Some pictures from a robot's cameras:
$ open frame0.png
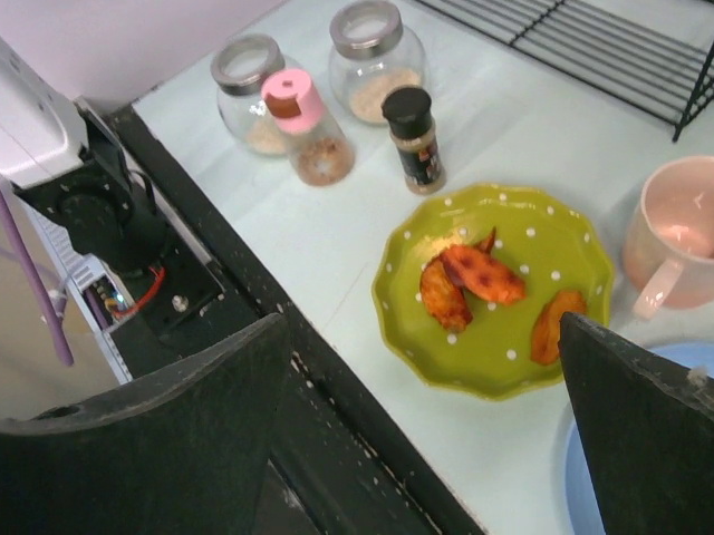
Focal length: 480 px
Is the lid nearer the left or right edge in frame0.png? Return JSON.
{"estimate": "left"}

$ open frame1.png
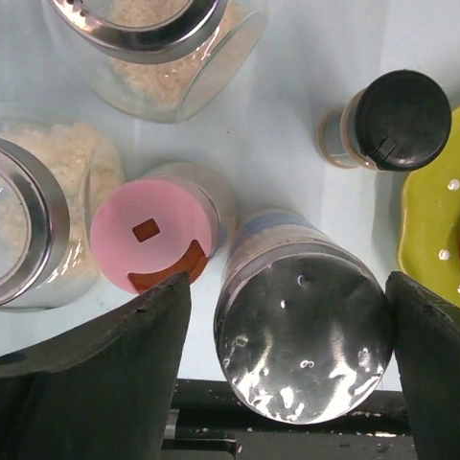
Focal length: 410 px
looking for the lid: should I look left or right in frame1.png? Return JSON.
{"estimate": "right"}

